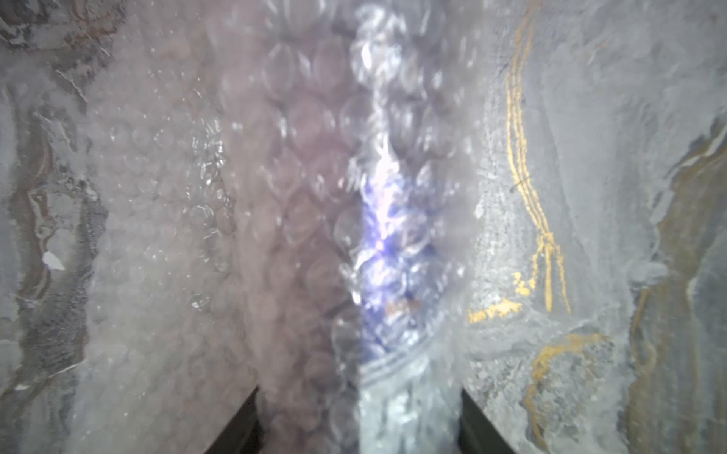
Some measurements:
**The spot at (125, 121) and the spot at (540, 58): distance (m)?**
Roughly 0.194m.

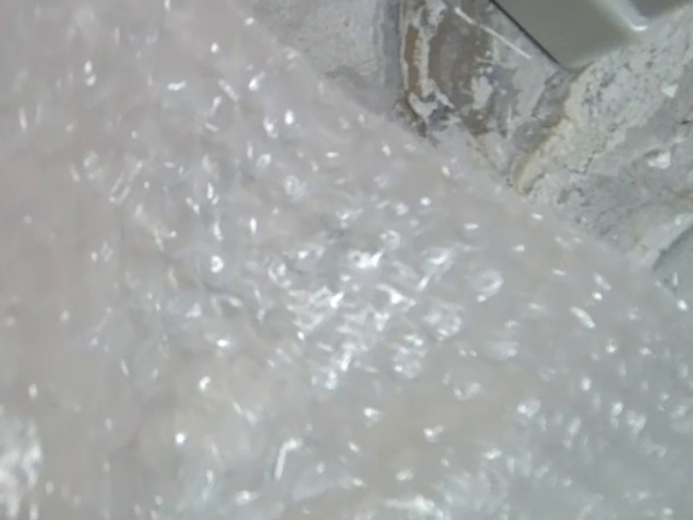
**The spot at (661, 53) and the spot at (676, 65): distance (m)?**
Roughly 0.006m.

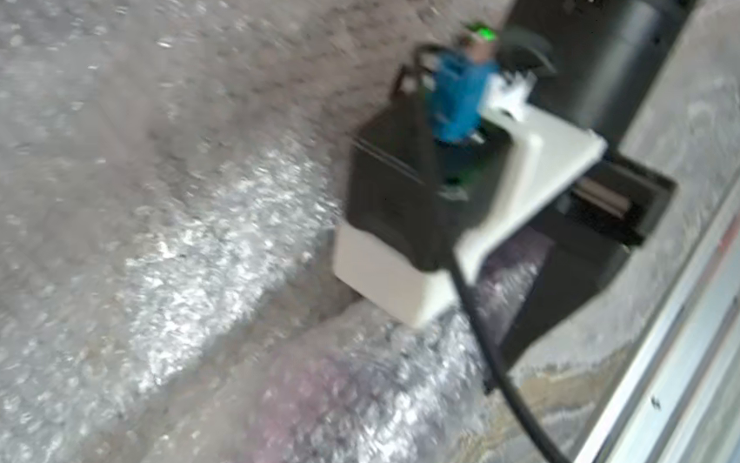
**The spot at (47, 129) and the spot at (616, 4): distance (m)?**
Roughly 0.209m.

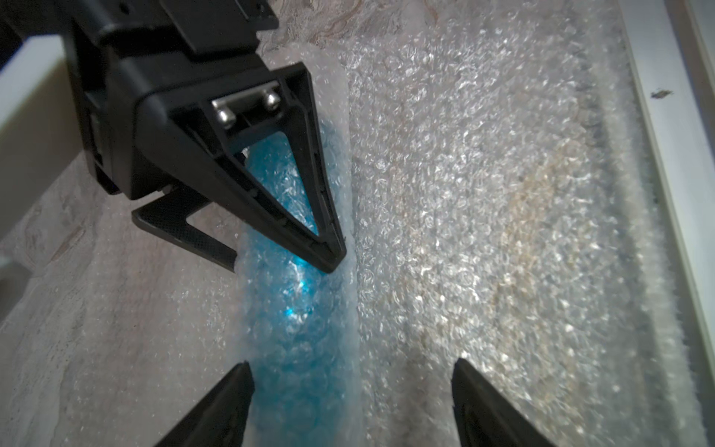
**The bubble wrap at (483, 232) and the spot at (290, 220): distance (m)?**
Roughly 0.107m.

